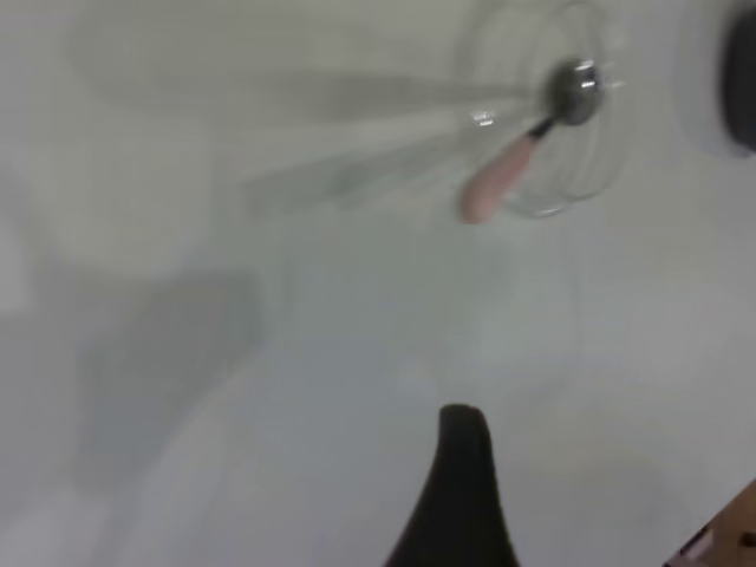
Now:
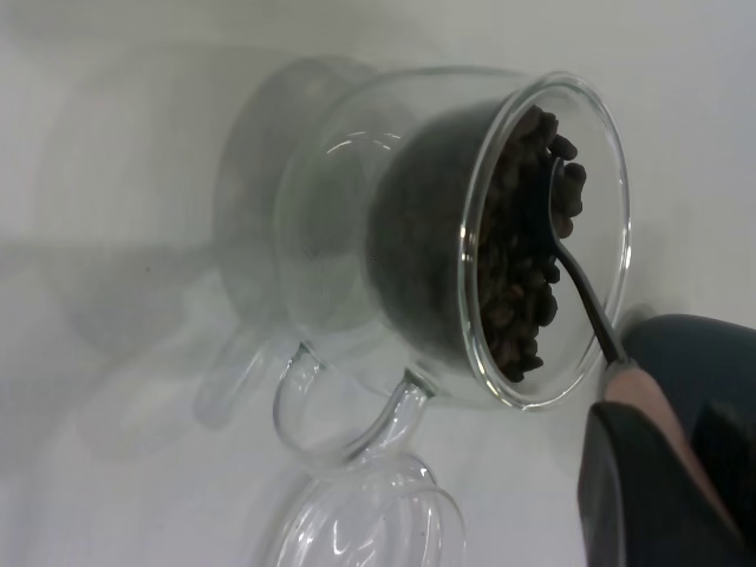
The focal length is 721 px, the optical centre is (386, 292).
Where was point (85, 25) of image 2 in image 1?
out of view
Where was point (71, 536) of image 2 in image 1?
out of view
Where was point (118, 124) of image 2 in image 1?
out of view
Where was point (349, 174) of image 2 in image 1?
out of view
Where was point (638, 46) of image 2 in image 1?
out of view
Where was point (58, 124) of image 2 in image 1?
out of view
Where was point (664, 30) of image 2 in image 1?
out of view
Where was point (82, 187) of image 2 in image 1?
out of view
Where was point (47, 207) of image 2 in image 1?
out of view
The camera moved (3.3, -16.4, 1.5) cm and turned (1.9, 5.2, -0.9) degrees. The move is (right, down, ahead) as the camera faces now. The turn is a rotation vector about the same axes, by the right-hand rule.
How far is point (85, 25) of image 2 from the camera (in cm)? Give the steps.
In image 1: out of view, so can't triangulate
Depth ≈ 17.5 cm
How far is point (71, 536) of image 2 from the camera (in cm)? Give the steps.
In image 1: out of view, so can't triangulate
Depth ≈ 18.8 cm
